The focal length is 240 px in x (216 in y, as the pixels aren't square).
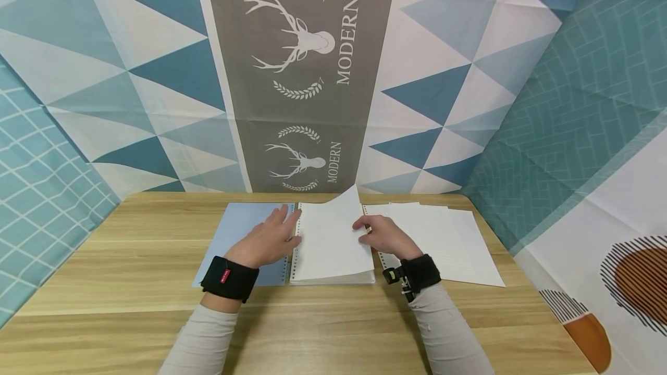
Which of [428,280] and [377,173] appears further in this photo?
[377,173]

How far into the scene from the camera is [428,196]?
755 mm

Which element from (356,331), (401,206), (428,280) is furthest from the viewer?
(401,206)

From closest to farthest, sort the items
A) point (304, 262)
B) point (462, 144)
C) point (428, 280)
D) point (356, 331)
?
point (428, 280), point (356, 331), point (304, 262), point (462, 144)

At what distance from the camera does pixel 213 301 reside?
1.106ft

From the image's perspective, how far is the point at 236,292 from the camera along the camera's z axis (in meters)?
0.351

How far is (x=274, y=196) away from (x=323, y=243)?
0.251 m

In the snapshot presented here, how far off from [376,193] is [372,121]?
262 millimetres

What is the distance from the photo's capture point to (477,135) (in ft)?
2.024

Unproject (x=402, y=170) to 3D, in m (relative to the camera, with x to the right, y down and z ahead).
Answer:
(0.179, -0.051, 0.687)

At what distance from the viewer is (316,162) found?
25.43 inches

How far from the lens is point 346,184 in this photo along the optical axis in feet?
2.320

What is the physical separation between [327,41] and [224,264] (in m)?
0.459

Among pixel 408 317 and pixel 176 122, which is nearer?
pixel 408 317

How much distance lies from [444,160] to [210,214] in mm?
651

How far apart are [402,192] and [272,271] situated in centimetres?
45.3

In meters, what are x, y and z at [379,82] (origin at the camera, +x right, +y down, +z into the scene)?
(0.084, -0.241, 0.501)

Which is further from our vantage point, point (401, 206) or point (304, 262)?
point (401, 206)

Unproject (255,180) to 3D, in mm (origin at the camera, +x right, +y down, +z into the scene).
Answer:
(-237, -20, 683)

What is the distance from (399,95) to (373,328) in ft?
1.694

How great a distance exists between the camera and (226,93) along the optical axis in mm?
503

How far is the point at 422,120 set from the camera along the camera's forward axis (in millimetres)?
565

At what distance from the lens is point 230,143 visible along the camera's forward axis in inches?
23.21
